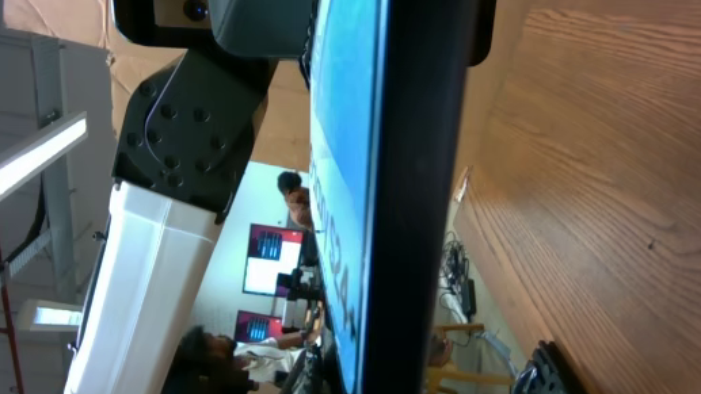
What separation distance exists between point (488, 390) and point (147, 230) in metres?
2.135

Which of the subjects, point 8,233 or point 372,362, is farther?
point 8,233

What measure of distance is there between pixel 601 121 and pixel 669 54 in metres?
0.098

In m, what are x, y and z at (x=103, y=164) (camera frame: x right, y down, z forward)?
(-2.044, -0.268, 3.629)

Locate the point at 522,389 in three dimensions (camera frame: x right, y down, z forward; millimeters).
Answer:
(211, 236, 526)

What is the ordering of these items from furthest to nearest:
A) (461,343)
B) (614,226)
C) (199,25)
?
(461,343), (614,226), (199,25)

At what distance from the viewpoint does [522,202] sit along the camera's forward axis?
657 millimetres

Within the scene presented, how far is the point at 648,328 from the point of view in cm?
40.3

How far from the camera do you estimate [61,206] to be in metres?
3.396

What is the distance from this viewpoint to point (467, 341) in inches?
91.97

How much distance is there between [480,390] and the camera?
206.2 centimetres

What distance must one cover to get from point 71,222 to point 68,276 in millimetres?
444

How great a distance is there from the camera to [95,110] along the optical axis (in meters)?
3.584

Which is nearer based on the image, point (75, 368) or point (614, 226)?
point (75, 368)

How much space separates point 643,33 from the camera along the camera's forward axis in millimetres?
478

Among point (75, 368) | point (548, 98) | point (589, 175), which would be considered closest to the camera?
point (75, 368)

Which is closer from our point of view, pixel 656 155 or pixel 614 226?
pixel 656 155

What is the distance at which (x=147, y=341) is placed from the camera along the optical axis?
25.3 cm

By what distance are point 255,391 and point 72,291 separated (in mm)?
3993

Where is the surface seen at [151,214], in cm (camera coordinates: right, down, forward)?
(-10.0, 0.9, 22.0)

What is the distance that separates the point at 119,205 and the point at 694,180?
0.452 m

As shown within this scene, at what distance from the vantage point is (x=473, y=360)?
7.351ft

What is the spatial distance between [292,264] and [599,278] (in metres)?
2.521
